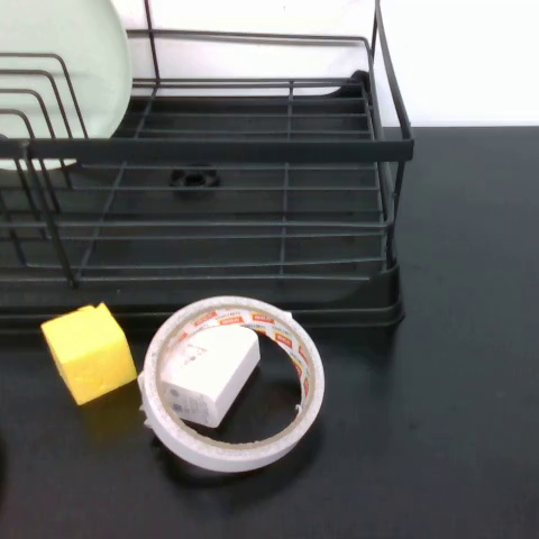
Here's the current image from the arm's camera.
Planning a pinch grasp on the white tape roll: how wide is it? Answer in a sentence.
I'd put it at 9.6 cm.

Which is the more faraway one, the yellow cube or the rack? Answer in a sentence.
The rack is deeper.

